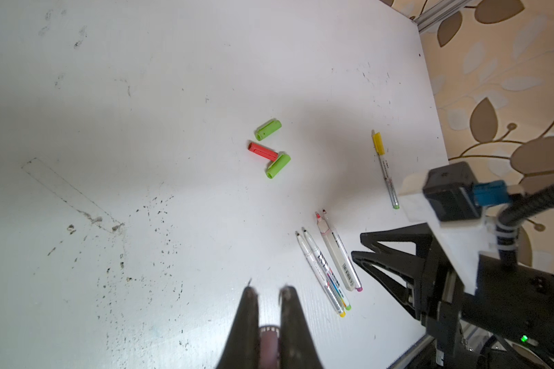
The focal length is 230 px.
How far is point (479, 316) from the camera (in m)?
0.188
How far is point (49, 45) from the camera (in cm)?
20.4
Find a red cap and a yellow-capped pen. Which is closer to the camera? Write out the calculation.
Red cap: pixel (258, 149), depth ≈ 29.2 cm
Yellow-capped pen: pixel (377, 139), depth ≈ 43.2 cm
Depths: 29.2 < 43.2
Closer to the camera: red cap
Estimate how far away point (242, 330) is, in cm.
7.0
